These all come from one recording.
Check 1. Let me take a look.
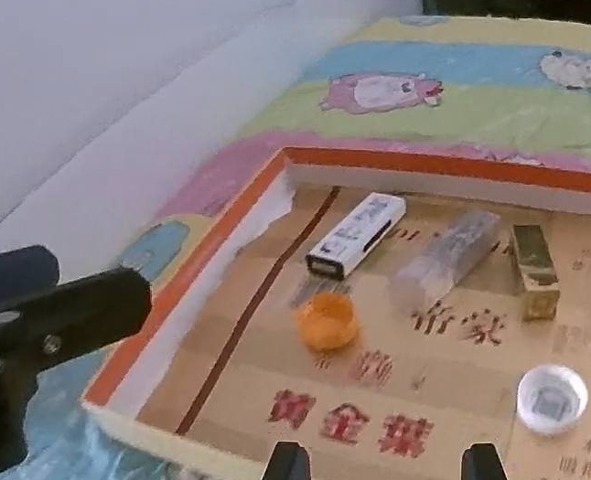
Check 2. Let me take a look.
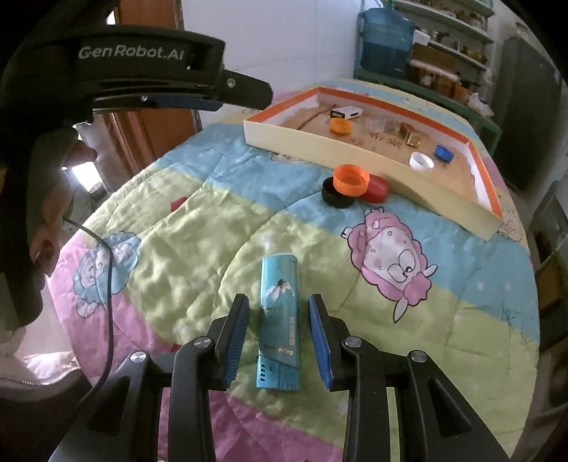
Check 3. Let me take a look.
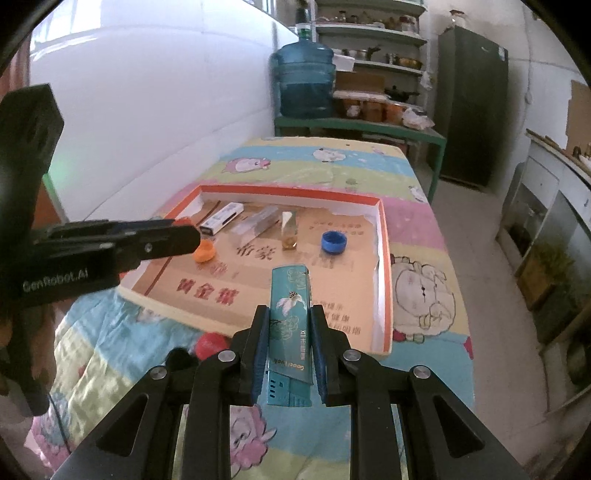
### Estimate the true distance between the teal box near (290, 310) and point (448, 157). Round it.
2.14 m

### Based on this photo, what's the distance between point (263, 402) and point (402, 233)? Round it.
0.27 m

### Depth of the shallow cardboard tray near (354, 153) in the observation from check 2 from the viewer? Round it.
0.18 m

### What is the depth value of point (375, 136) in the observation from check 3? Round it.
1.52 m

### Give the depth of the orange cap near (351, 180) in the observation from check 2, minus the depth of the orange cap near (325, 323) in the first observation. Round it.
-0.11 m

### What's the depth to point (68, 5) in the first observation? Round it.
0.34 m

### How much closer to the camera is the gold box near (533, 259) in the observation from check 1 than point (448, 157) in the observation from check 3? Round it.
1.23 m

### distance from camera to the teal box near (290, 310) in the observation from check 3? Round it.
0.12 m

